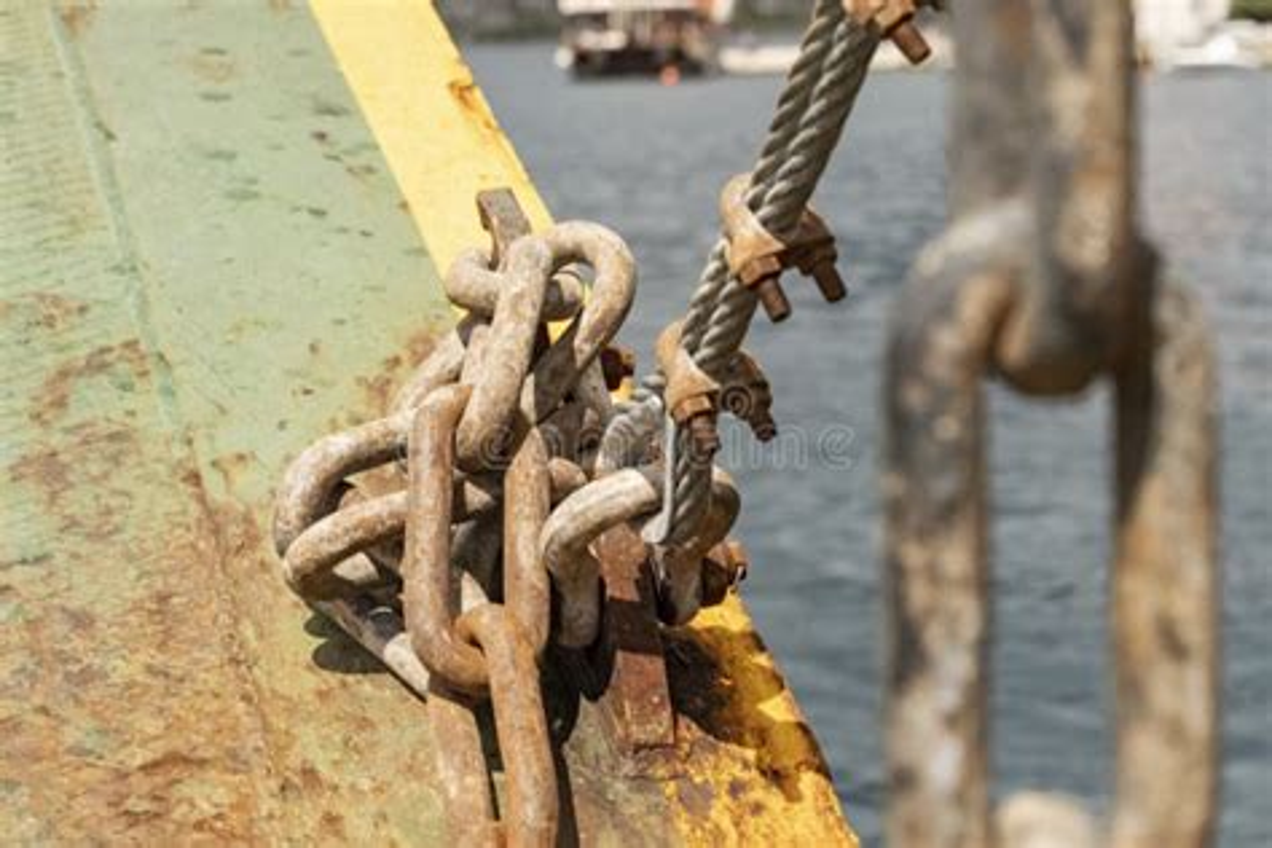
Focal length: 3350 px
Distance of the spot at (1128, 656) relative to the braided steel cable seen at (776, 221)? about 0.60 meters
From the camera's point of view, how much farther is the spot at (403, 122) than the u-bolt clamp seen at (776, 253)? about 0.56 meters
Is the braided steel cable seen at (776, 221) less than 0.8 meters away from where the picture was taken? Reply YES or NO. NO
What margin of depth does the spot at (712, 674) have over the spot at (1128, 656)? about 0.74 meters
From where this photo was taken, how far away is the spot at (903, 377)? about 1.05 meters
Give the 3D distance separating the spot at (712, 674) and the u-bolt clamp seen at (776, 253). about 0.28 meters
